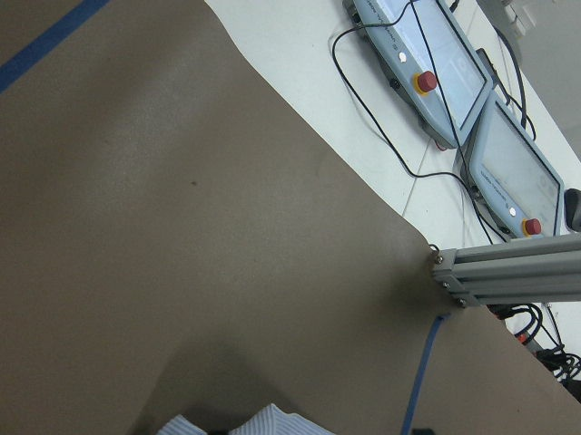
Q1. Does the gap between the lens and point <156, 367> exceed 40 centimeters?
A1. No

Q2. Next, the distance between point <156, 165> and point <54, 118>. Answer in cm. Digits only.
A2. 6.4

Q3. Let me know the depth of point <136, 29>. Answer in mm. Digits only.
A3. 288

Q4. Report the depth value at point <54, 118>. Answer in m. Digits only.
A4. 0.246

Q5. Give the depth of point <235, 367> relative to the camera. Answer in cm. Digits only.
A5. 28.6

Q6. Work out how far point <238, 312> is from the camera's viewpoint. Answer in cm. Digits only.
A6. 29.5

